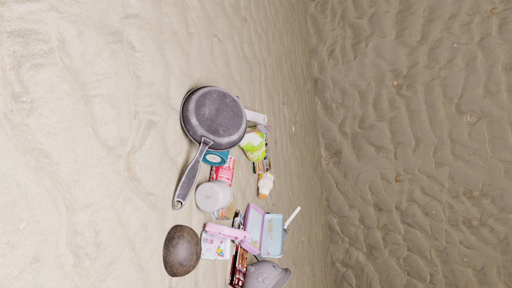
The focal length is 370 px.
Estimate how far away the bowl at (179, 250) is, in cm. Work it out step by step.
Endpoints: (181, 224), (181, 276)
Real size ≈ 12.4 cm
Apparent size = 276 − 224 = 52 px
Depth = focal length × real size / apparent size = 370 × 12.4 / 52 = 88.2 cm
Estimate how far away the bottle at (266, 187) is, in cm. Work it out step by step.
Endpoints: (266, 172), (264, 199)
Real size ≈ 11.0 cm
Apparent size = √((266 − 264)² + (199 − 172)²) = 27 px
Depth = focal length × real size / apparent size = 370 × 11.0 / 27 = 150.7 cm
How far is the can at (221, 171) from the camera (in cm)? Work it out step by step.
Endpoints: (231, 155), (227, 183)
Real size ≈ 8.3 cm
Apparent size = √((231 − 227)² + (183 − 155)²) = 28 px
Depth = focal length × real size / apparent size = 370 × 8.3 / 28 = 109.7 cm
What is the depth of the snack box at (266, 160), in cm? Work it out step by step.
Endpoints: (265, 137), (265, 172)
Real size ≈ 14.0 cm
Apparent size = 172 − 137 = 35 px
Depth = focal length × real size / apparent size = 370 × 14.0 / 35 = 148.0 cm
